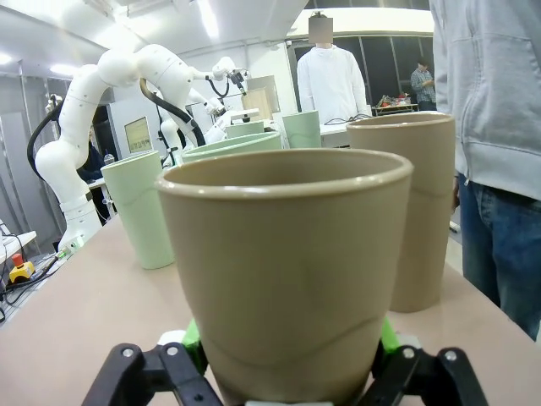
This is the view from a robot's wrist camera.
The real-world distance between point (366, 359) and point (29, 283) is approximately 41.8 in.
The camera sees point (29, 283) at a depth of 30.3 in.
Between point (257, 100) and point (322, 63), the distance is 33.8 in.
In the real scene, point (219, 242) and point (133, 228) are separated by 16.4 in, point to point.
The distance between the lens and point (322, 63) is 99.1 in.
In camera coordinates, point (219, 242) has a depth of 2.5 in.
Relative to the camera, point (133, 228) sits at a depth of 17.2 in.
